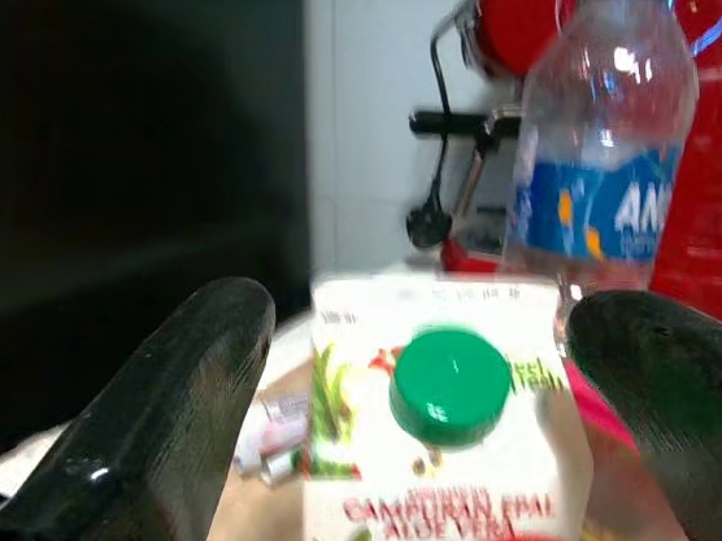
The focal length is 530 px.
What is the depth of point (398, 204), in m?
0.65
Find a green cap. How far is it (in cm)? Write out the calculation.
Pixel: (452, 376)
Edges: (436, 444), (464, 331)
Size in pixels = √((464 − 436)² + (444 − 331)²) = 116 px
True size ≈ 2.6 cm
Depth = focal length × true size ÷ size in pixels = 530 × 2.6 ÷ 116 = 11.9 cm
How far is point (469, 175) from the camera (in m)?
0.43
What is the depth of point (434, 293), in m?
0.14
